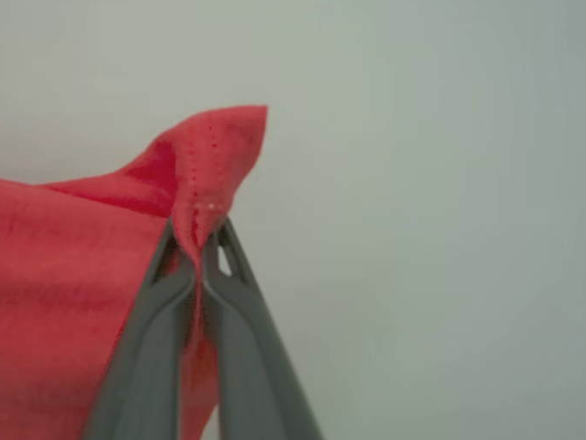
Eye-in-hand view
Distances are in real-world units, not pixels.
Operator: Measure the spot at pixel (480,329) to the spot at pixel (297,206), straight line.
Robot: ~14.8 centimetres
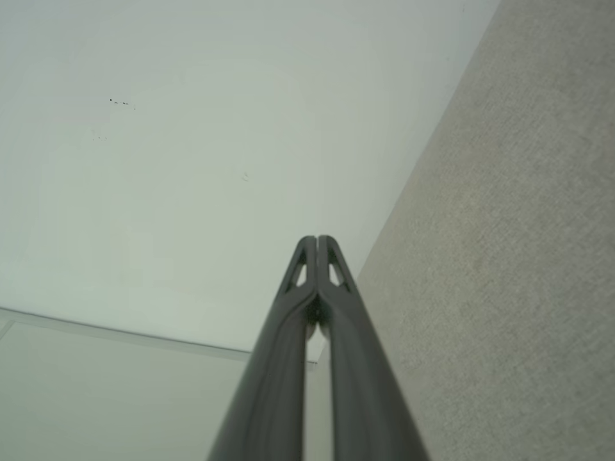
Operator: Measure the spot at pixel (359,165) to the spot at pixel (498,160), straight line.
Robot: ~39.4 centimetres
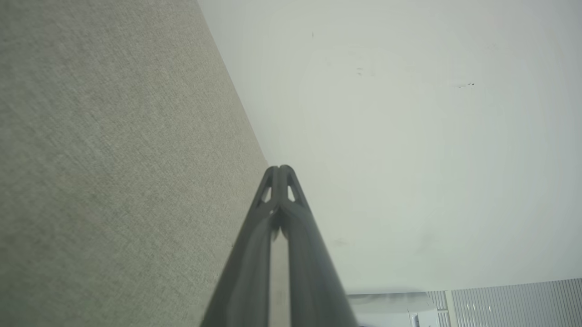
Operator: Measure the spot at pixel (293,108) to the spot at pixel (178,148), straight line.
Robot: ~43.2 centimetres
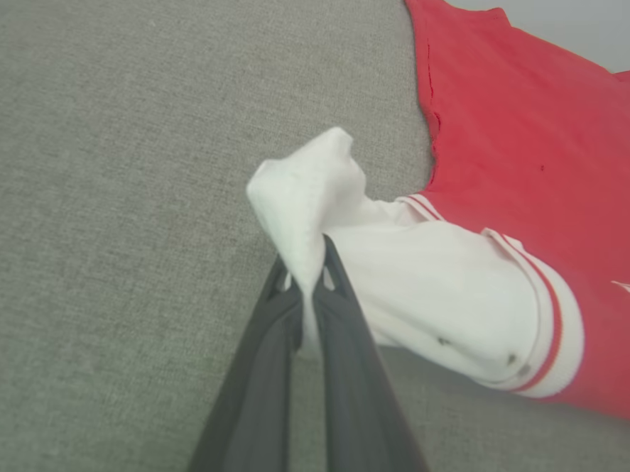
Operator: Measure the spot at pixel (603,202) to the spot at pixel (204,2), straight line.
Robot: ~31.0 centimetres
